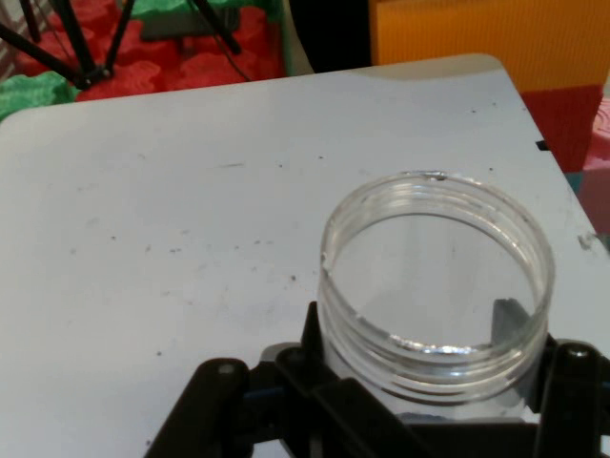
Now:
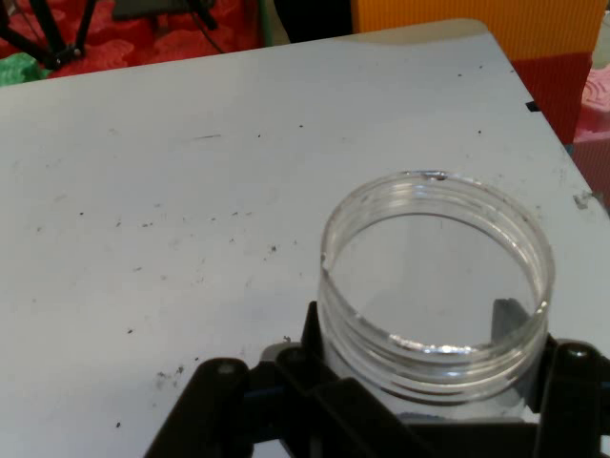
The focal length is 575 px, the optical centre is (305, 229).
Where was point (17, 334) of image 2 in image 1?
[53, 353]
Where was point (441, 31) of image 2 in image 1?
[456, 66]
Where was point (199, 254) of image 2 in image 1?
[222, 280]
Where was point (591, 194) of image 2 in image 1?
[595, 235]
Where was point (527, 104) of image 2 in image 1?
[537, 143]
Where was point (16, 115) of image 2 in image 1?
[50, 138]
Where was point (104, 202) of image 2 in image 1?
[133, 227]
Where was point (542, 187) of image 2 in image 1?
[548, 226]
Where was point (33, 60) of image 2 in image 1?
[63, 79]
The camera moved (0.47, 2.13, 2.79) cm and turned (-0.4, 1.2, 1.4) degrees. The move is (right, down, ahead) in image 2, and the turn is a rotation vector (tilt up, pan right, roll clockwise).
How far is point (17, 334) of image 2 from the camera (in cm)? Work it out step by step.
In image 1: (53, 353)
Lens distortion: small
Corrected for the turn = (53, 353) rotated by (0.4, -1.2, -1.4) degrees = (42, 356)
Shift in x = 42 - 17 = 25 px
Pixels from centre = 42 - 305 = -263 px
Depth = (focal length · move right - pixels from centre · move ahead) / shift = (575 · 0.47 - (-263) · 2.79) / 25 = (270.25 - (-733.77)) / 25 = 1004.02 / 25 = 40.2 cm
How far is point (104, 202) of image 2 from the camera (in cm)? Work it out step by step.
In image 1: (133, 227)
Lens distortion: small
Corrected for the turn = (133, 227) rotated by (0.4, -1.2, -1.4) degrees = (120, 227)
Shift in y = 227 - 202 = 25 px
Pixels from centre = 227 - 229 = -2 px
Depth = (focal length · move down - pixels from centre · move ahead) / shift = (575 · 2.13 - (-2) · 2.79) / 25 = (1224.75 - (-5.58)) / 25 = 1230.33 / 25 = 49.2 cm
